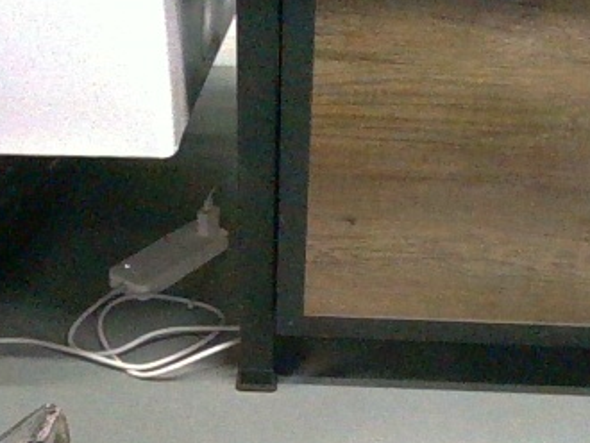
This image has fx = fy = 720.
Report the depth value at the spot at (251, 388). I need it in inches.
34.2
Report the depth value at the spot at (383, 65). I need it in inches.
26.8
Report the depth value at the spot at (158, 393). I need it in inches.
34.2
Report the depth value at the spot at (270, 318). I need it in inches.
32.5
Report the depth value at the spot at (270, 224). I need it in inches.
29.9
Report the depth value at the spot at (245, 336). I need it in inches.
33.2
